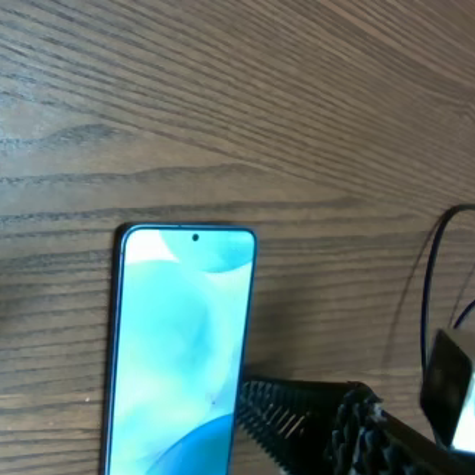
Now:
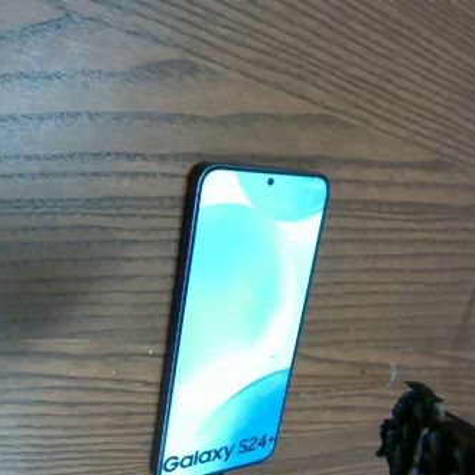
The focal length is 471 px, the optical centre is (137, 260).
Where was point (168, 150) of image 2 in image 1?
[90, 208]
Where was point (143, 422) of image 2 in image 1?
[86, 469]
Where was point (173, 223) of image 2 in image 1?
[101, 274]
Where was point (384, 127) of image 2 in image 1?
[295, 172]
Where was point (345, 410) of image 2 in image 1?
hidden
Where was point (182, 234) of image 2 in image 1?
[111, 285]
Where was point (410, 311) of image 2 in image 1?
[338, 336]
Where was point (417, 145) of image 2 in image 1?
[328, 185]
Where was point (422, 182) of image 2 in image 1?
[335, 218]
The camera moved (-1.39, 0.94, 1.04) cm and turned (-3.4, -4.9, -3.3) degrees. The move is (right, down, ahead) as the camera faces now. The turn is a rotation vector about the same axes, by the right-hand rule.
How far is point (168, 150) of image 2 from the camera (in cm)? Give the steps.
Match in image 1: (90, 208)
Lens distortion: small
Without the rotation = (90, 208) rotated by (3.4, 4.9, 3.3) degrees = (134, 178)
Parallax in x = 134 − 168 = -34 px
Pixels from centre = 134 − 137 = -3 px
Depth = (focal length × move right − pixels from centre × move ahead) / parallax = (471 × (-1.39) − (-3) × 1.04) / (-34) = (-654.69 − (-3.12)) / (-34) = -651.57 / (-34) = 19.2 cm
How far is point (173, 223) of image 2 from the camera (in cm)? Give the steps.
Match in image 1: (101, 274)
Lens distortion: small
Without the rotation = (101, 274) rotated by (3.4, 4.9, 3.3) degrees = (141, 245)
Parallax in x = 141 − 173 = -32 px
Pixels from centre = 141 − 137 = 4 px
Depth = (focal length × move right − pixels from centre × move ahead) / parallax = (471 × (-1.39) − 4 × 1.04) / (-32) = (-654.69 − 4.16) / (-32) = -658.85 / (-32) = 20.6 cm
